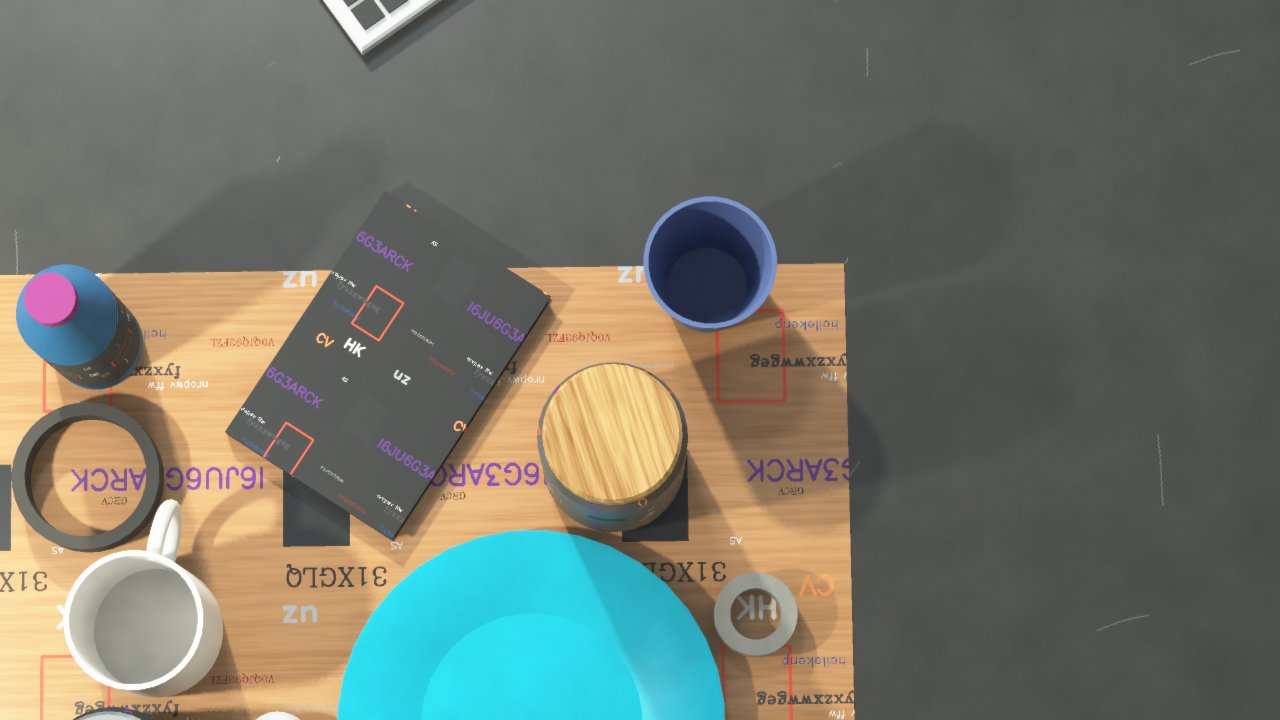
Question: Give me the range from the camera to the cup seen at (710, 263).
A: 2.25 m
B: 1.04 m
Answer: A

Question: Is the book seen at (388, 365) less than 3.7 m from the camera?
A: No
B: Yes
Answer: B

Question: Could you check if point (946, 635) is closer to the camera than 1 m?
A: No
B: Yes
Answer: A

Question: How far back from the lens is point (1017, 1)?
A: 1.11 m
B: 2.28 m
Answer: B

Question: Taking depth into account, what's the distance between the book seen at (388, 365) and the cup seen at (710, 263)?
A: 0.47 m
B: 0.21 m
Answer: B

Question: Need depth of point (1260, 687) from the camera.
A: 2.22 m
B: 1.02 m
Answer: A

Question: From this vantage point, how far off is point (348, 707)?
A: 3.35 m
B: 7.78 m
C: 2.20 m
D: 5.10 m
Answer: C

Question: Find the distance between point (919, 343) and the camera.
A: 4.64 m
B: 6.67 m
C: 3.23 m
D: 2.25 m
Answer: D

